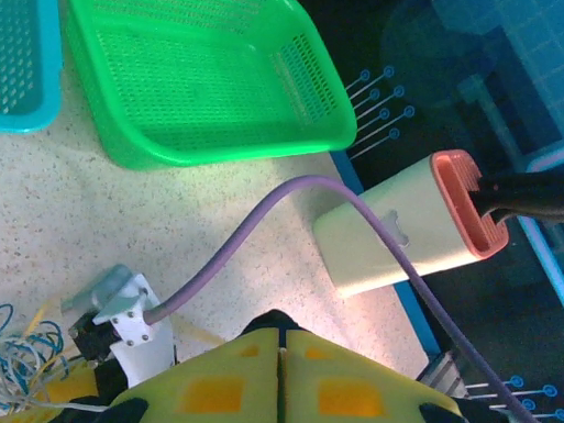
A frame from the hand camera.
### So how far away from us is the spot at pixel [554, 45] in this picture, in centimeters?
approximately 53.4 centimeters

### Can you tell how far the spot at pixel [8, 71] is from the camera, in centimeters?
approximately 34.7 centimeters

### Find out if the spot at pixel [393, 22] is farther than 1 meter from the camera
no

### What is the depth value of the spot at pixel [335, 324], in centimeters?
approximately 57.5 centimeters

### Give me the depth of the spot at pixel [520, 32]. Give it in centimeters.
approximately 55.5 centimeters

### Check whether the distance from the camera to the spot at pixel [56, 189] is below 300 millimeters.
no

